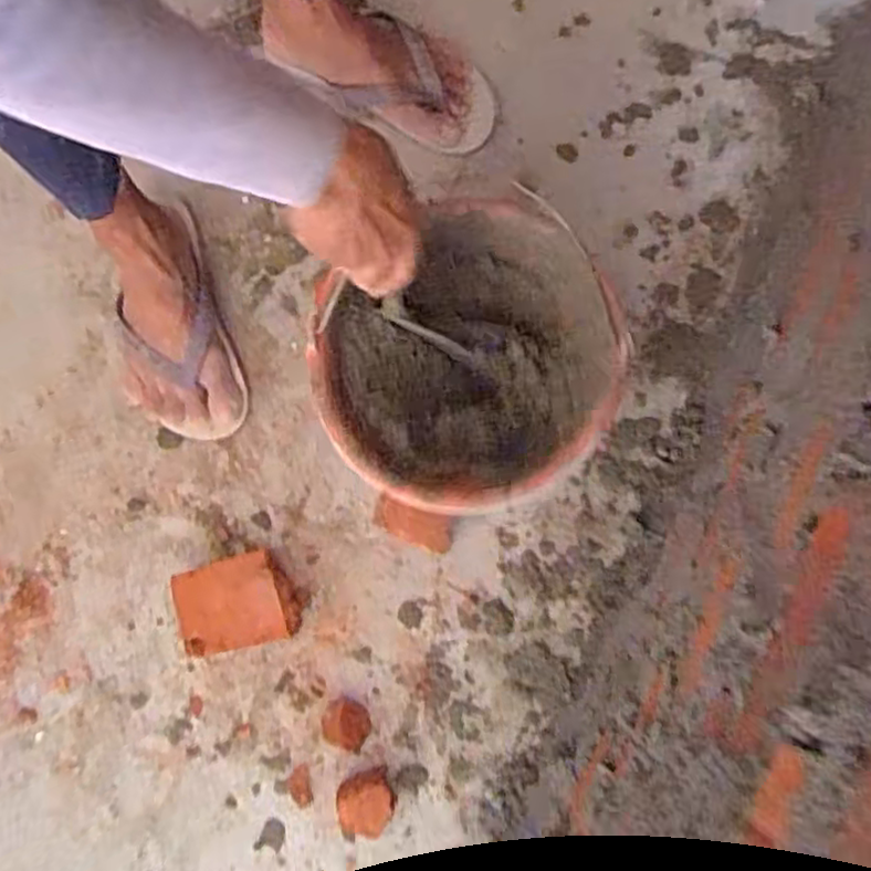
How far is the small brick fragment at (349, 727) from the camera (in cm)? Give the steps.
Opposite edges: (346, 695), (347, 751)
Real span ≈ 4.9 cm
Apparent span = √((347 − 346)² + (751 − 695)²) = 56 px
Focal length ≈ 780 px
Depth = focal length × real span ÷ apparent span = 780 × 4.9 ÷ 56 = 68.3 cm
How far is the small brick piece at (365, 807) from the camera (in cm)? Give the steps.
Opposite edges: (372, 767), (372, 838)
Real span ≈ 6.2 cm
Apparent span = 838 − 767 = 71 px
Depth = focal length × real span ÷ apparent span = 780 × 6.2 ÷ 71 = 68.1 cm
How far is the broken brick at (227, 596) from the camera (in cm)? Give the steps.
Opposite edges: (176, 622), (296, 592)
Real span ≈ 11.1 cm
Apparent span = √((296 − 176)² + (622 − 592)²) = 124 px
Depth = focal length × real span ÷ apparent span = 780 × 11.1 ÷ 124 = 69.8 cm
